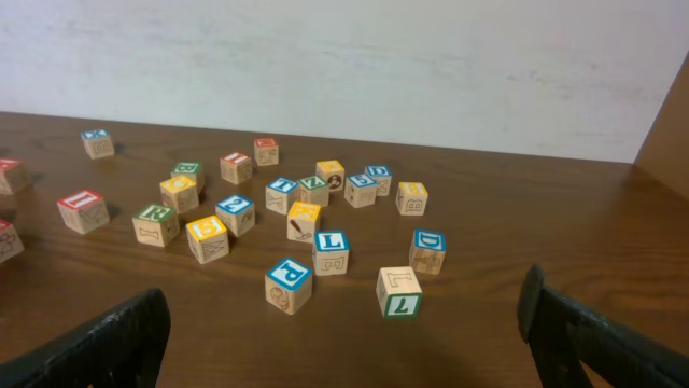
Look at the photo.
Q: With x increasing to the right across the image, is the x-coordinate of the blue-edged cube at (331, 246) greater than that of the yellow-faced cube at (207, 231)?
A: yes
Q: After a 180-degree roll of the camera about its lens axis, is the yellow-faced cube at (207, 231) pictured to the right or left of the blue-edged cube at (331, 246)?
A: right
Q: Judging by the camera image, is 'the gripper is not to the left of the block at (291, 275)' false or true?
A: true
